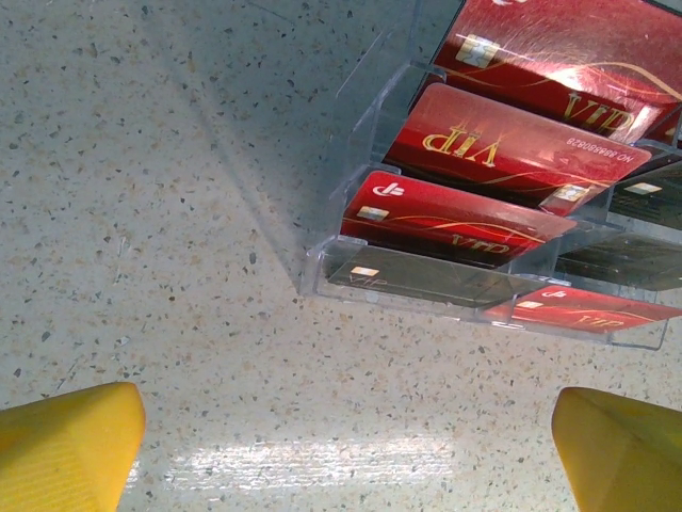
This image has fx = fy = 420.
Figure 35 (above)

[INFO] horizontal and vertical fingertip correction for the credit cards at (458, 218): 42 mm right; 12 mm up
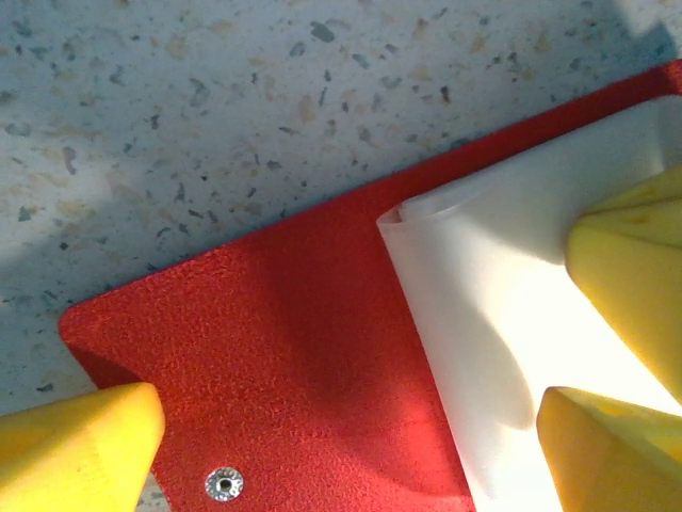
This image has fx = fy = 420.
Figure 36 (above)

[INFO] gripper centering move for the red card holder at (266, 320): 18 mm left; 17 mm up
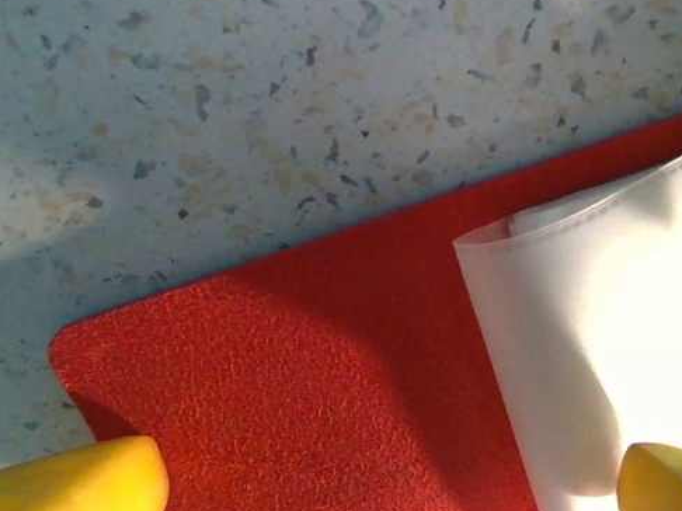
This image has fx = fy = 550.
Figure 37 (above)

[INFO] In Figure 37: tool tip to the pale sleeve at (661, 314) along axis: 8 mm
